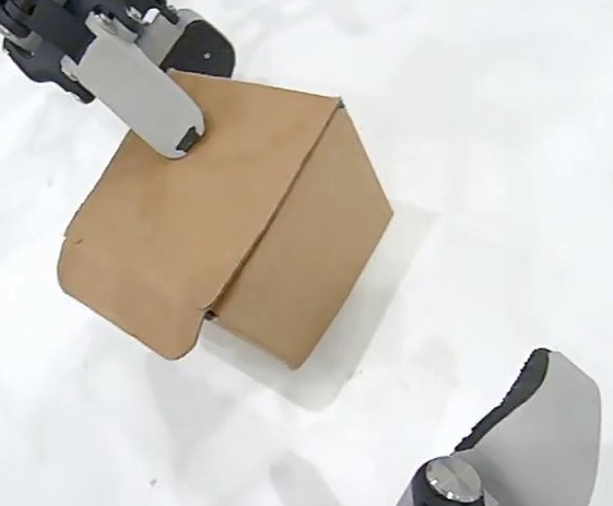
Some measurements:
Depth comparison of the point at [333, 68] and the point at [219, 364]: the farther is the point at [333, 68].
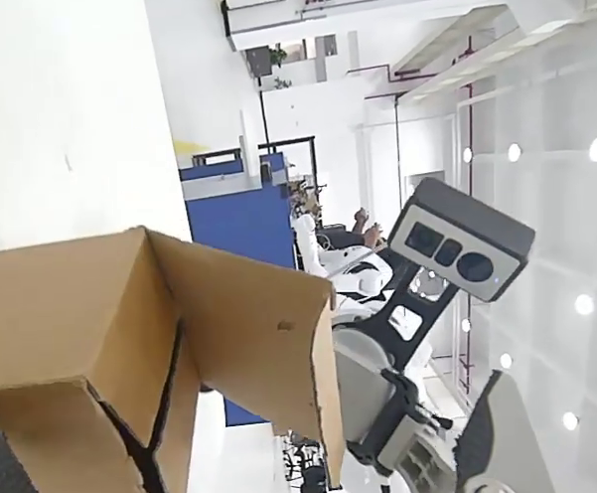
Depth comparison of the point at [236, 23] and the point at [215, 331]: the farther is the point at [236, 23].
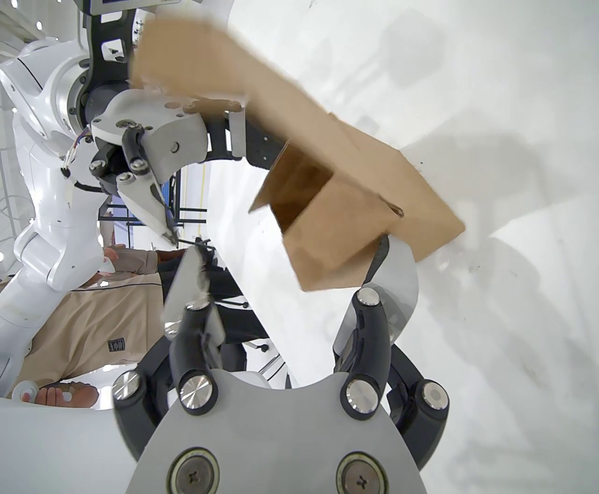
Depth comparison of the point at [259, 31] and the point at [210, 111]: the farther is the point at [259, 31].
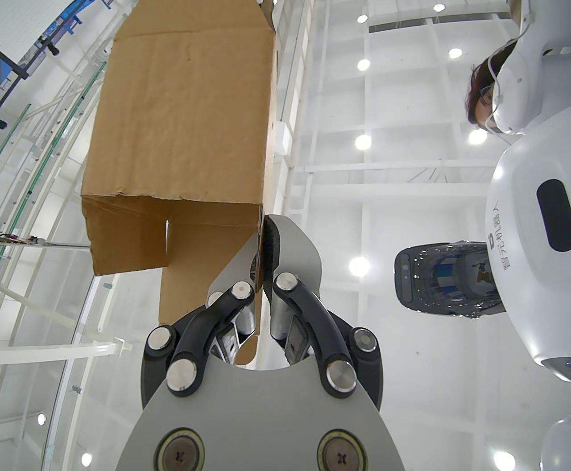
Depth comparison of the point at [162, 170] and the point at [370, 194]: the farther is the point at [370, 194].
